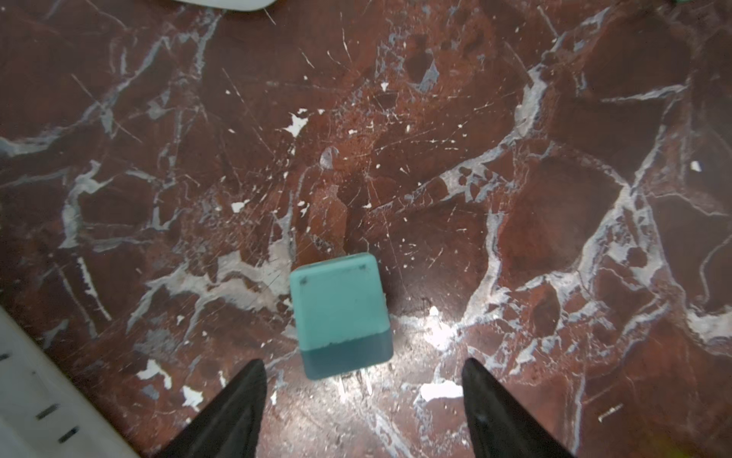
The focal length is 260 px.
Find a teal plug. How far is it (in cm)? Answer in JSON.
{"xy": [341, 317], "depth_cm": 11.1}
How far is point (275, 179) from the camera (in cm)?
13.5
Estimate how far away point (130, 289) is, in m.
0.129
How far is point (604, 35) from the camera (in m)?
0.153
